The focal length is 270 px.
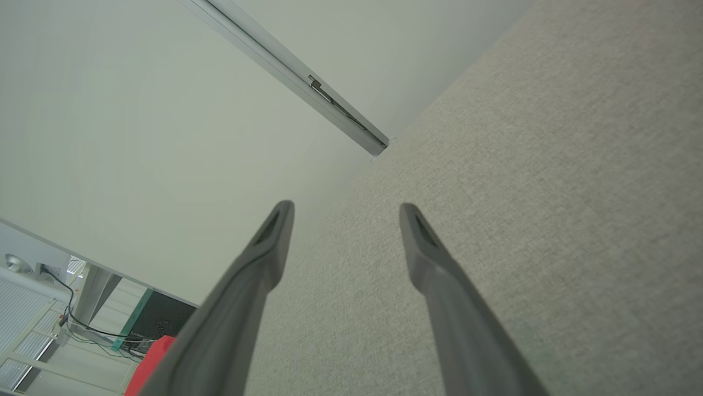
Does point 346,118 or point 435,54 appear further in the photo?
point 346,118

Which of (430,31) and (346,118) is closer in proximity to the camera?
(430,31)

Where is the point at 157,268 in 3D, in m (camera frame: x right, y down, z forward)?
(-0.714, 0.277, 0.983)

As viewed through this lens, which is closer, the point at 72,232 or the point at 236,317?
the point at 236,317

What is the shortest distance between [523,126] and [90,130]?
95.3 cm

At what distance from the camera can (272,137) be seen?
2.308 ft

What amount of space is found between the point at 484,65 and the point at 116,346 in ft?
8.010

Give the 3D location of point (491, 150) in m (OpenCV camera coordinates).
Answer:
(0.119, -0.036, 0.224)

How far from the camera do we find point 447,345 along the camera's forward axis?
2.51 inches

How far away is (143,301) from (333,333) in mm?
2260

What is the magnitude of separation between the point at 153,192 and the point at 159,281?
1.434ft

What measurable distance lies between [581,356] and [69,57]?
3.176 ft

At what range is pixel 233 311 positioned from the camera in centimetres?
6.5

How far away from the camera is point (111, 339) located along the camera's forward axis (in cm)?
164.8

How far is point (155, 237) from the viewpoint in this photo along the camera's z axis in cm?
89.6

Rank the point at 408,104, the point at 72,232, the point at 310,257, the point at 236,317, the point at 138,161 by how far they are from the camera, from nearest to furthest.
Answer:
the point at 236,317
the point at 310,257
the point at 408,104
the point at 138,161
the point at 72,232

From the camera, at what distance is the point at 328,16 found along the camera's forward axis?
1.814ft

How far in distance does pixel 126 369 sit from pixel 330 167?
293.9 centimetres

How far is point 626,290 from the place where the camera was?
115 mm

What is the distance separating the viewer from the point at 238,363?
0.060m

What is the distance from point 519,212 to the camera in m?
0.174

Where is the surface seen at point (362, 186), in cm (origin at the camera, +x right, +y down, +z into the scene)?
(1.9, -1.1, 38.6)

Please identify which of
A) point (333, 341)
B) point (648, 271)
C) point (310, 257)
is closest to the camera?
point (648, 271)
